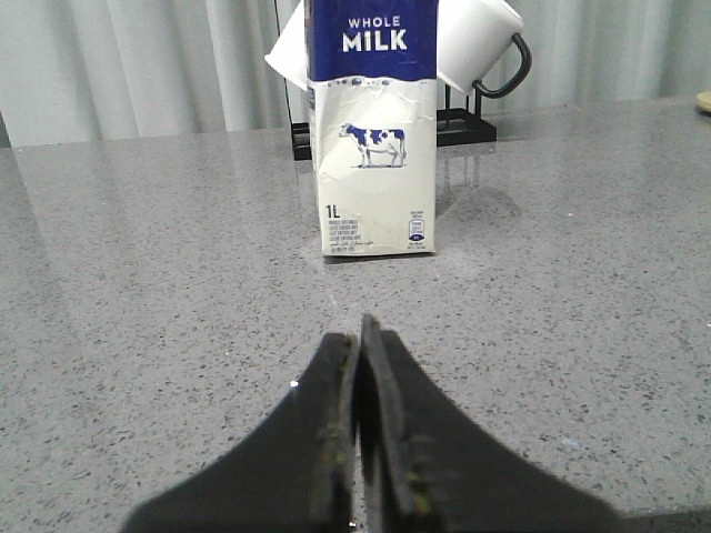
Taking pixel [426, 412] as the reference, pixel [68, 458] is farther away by 13.2 cm.
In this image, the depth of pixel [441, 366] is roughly 24.8 cm.
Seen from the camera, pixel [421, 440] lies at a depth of 7.1 cm.
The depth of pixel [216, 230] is 41.7 cm.
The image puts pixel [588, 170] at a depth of 50.0 cm.
